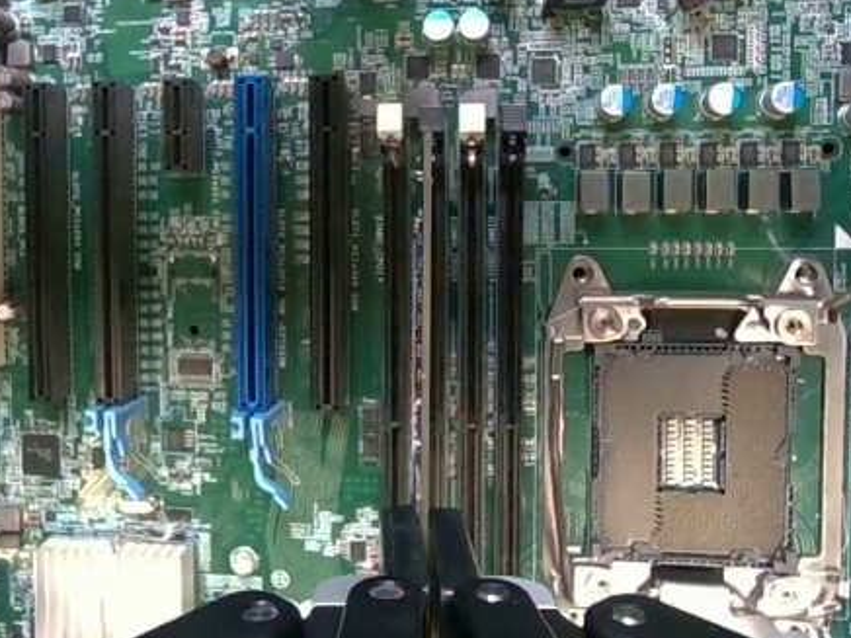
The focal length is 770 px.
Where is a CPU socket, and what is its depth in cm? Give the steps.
Position in the image: (695, 447)
Opposite edges: (543, 452), (845, 459)
Apparent size = sqrt((845 - 543)^2 + (459 - 452)^2) = 302 px
Actual size ≈ 7.8 cm
Distance = focal length * actual size / apparent size = 770 * 7.8 / 302 = 19.9 cm
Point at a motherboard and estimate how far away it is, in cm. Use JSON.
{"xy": [190, 18], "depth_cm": 21.7}
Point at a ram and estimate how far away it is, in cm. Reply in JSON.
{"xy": [424, 328], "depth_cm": 20.8}
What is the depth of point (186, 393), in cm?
22.1
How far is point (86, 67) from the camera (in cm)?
22.1
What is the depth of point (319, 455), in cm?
21.6
